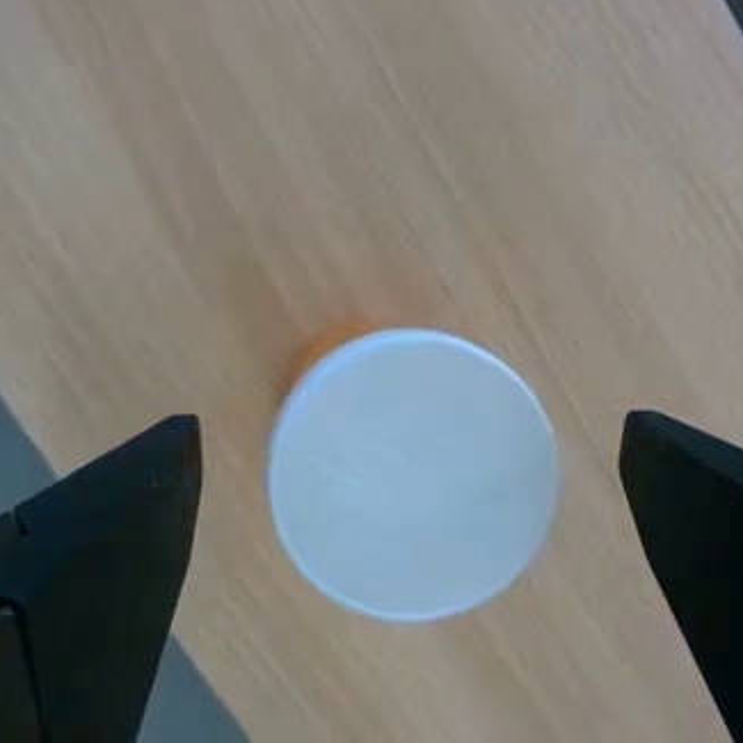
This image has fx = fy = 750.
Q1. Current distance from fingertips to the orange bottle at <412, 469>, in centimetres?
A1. 0.4 centimetres.

